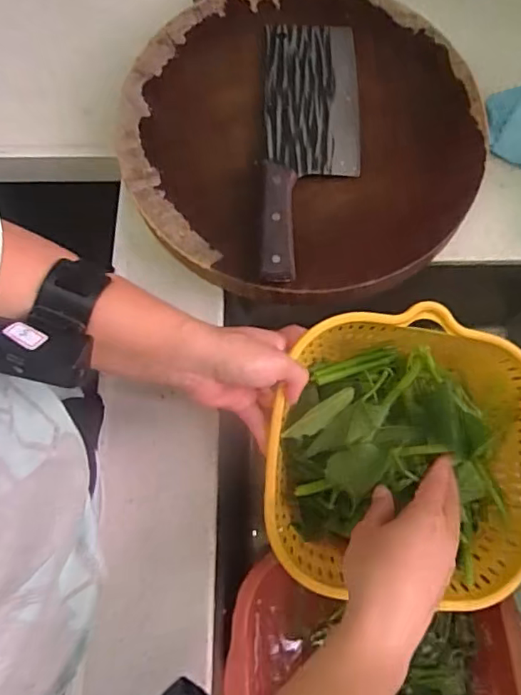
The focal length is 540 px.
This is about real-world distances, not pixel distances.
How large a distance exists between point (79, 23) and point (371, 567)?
631 millimetres

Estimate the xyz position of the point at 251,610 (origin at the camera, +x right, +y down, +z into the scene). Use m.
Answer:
(-0.003, 0.241, 0.523)

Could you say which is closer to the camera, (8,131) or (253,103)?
(253,103)

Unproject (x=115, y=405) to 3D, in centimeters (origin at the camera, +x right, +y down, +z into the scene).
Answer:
(-12.5, 4.8, 50.0)

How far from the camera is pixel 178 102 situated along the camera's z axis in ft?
1.769

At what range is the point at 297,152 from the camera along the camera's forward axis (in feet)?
1.688

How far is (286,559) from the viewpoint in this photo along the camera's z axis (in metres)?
0.428

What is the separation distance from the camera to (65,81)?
1.955 feet

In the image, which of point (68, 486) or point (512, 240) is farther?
point (512, 240)

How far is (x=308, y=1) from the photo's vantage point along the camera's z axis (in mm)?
562

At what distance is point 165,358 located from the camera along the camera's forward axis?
387 millimetres

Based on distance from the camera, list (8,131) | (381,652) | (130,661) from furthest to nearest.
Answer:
(8,131) → (130,661) → (381,652)

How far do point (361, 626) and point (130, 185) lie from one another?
0.419m

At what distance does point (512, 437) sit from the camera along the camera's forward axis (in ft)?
1.539

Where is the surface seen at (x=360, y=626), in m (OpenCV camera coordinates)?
(0.059, 0.153, 0.307)

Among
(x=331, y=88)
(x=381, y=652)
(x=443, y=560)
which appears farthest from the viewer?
(x=331, y=88)

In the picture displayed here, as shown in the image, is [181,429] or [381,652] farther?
[181,429]

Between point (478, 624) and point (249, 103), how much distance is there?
0.585 m

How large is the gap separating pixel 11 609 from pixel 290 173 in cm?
38.7

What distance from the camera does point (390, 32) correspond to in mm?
549

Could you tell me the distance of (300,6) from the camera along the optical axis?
22.14 inches

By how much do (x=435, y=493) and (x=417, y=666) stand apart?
28.3 cm

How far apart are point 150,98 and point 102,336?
0.295 metres
